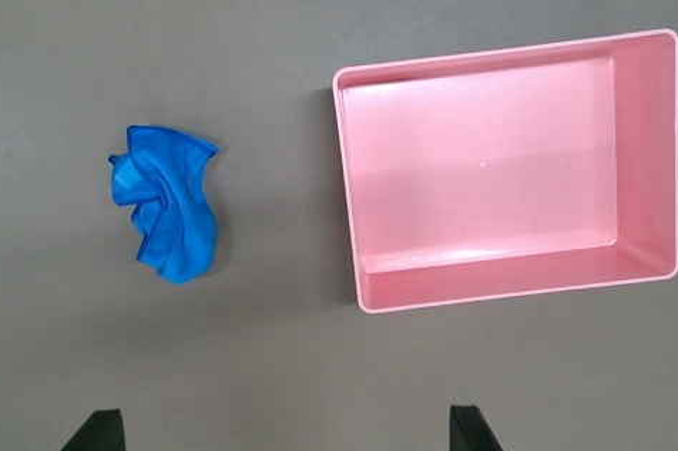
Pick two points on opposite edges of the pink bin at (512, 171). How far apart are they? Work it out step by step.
Actual size ≈ 33.4 cm
Edges: (346, 191), (676, 152)
Size in pixels = √((676 − 346)² + (191 − 152)²) = 332 px
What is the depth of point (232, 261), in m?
0.646
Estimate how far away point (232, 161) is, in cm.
62.4
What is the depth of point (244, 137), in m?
0.618
